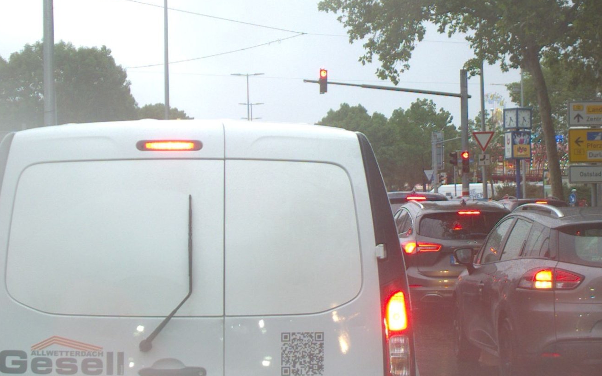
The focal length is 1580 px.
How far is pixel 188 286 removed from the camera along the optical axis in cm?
546

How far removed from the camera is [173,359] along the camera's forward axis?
547cm

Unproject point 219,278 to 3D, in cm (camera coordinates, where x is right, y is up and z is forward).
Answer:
(-28, -31, 549)

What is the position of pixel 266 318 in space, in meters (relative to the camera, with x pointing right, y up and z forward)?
(-0.12, -0.45, 5.50)

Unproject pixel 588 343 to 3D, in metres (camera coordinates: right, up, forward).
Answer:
(2.06, -1.11, 11.35)

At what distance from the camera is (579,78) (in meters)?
43.7

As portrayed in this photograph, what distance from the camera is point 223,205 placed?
18.0 feet

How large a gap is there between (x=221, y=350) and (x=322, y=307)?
1.26 feet

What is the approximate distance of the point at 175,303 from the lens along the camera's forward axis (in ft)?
17.9

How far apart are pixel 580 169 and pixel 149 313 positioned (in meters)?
39.0

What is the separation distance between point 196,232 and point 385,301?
0.70 meters

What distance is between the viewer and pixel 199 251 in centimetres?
550

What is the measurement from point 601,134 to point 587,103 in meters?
0.91

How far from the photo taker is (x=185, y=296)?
17.9 ft

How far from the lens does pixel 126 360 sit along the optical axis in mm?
5487

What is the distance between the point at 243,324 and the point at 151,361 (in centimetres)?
34

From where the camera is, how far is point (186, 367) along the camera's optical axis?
5.46 meters

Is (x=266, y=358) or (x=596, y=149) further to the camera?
(x=596, y=149)

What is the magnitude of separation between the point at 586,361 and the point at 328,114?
6.32 metres

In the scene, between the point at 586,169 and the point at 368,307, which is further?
the point at 586,169
